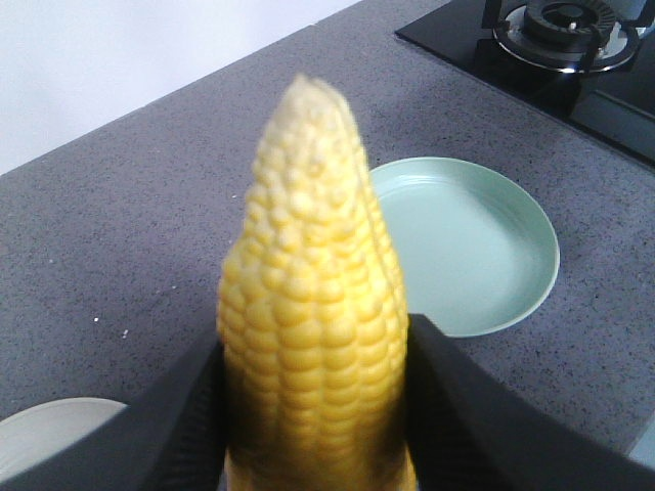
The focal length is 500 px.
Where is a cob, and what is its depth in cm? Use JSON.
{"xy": [312, 316], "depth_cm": 8.5}
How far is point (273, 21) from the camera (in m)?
0.690
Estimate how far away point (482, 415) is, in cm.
7.6
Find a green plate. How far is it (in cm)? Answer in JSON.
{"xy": [474, 239], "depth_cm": 46.0}
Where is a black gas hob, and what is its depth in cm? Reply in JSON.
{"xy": [606, 99], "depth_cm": 58.9}
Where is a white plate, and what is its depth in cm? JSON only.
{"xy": [42, 430], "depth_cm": 35.7}
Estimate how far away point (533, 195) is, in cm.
50.4
